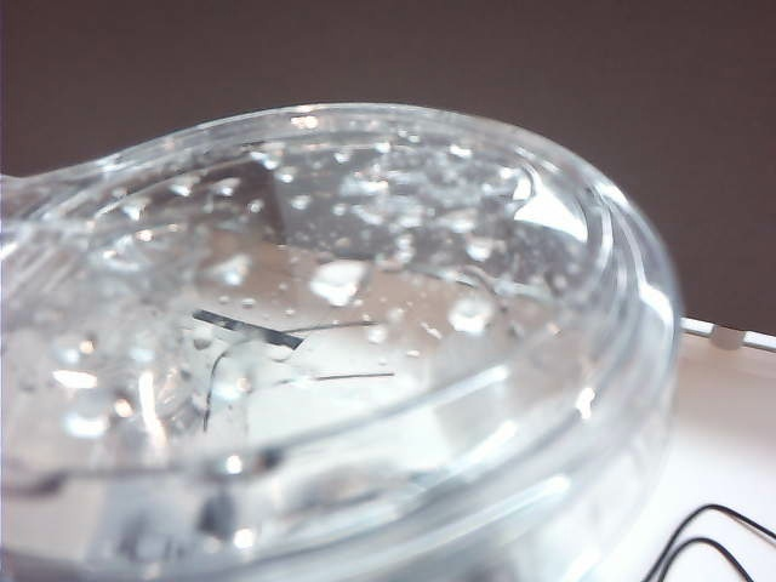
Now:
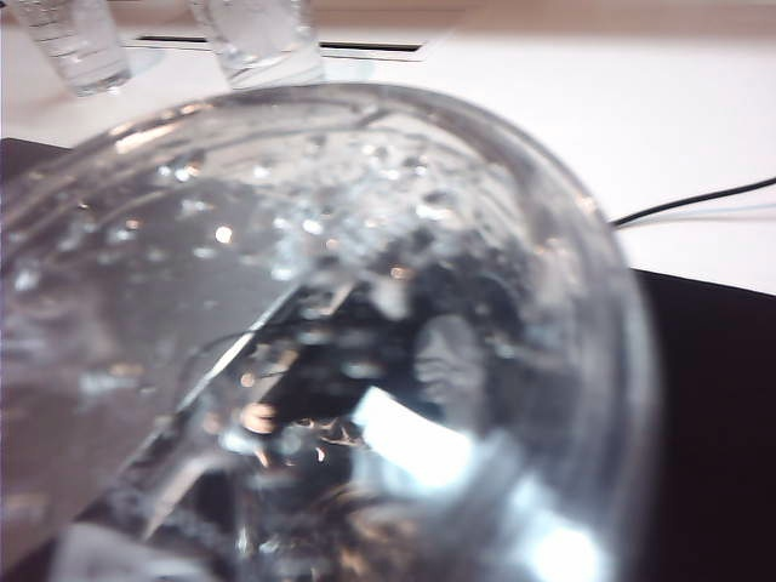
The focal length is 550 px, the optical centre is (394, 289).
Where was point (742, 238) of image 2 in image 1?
out of view
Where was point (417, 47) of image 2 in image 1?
[297, 342]
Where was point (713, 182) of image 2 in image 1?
out of view
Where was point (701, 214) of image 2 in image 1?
out of view
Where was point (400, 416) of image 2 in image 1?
out of view
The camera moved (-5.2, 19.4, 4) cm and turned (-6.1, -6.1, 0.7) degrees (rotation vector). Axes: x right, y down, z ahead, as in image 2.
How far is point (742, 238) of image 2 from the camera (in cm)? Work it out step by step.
Same point in image 1: out of view, so can't triangulate
Depth by eye ≈ 22.6 cm
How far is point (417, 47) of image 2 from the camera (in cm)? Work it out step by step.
Same point in image 1: (297, 342)
Lens distortion: small
Corrected for the turn = (297, 342) rotated by (6.1, 6.1, -0.7) degrees = (357, 284)
Parallax in y = 284 - 47 = 237 px
Pixels from centre = 284 - 289 = -5 px
Depth = (focal length * move down - pixels from centre * move ahead) / parallax = (550 * 19.4 - (-5) * 4) / 237 = (10670 - (-20)) / 237 = 10690 / 237 = 45.1 cm
